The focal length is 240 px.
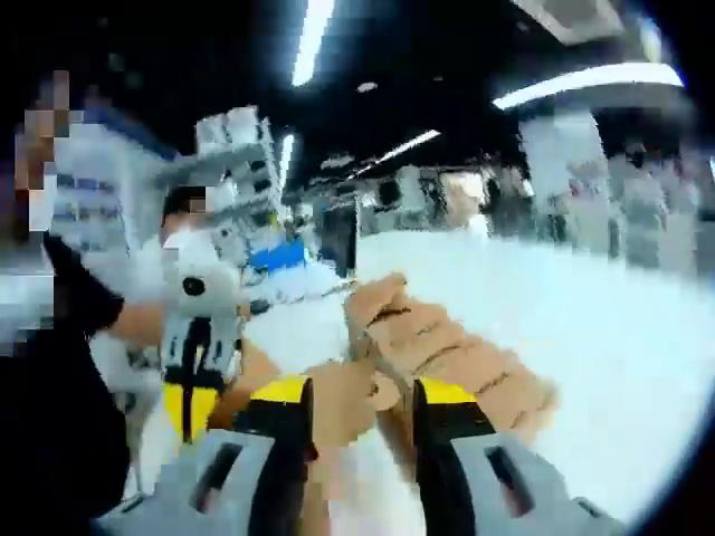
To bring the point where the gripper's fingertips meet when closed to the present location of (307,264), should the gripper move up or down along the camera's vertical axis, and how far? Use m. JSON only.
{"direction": "up", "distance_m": 0.068}

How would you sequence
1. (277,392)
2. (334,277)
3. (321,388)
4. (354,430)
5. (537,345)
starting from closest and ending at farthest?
1. (277,392)
2. (354,430)
3. (321,388)
4. (537,345)
5. (334,277)

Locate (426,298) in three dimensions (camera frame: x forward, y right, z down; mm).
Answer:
(358, 99, 45)

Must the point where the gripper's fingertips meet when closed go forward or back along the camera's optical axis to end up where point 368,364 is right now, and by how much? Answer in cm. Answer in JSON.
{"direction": "forward", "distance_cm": 10.5}

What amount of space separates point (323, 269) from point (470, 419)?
1.393 feet

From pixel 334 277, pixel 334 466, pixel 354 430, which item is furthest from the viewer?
pixel 334 277

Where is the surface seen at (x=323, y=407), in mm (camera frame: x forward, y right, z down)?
(188, -36, 126)

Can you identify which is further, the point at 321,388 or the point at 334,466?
the point at 321,388

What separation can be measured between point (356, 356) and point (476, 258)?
1.246ft

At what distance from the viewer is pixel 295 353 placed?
25.8 centimetres

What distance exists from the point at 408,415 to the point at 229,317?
174 millimetres

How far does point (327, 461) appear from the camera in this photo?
13.9cm

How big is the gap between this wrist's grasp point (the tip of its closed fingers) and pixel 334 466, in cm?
10.4

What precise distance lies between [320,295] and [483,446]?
1.140ft

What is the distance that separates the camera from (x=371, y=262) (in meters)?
0.489

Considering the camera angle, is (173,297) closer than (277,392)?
No

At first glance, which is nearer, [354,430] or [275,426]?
[275,426]

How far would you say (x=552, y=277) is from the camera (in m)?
0.387

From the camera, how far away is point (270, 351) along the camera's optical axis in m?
0.260

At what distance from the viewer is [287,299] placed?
0.368 m

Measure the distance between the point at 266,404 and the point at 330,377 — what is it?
15.6 cm

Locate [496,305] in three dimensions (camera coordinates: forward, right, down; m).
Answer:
(0.327, 0.211, 0.056)

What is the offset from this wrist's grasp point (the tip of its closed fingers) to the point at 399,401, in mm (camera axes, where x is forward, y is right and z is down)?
(55, 21, 60)

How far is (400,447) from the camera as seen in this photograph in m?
0.151

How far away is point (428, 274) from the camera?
1.421 ft

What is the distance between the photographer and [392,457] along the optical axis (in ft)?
0.469
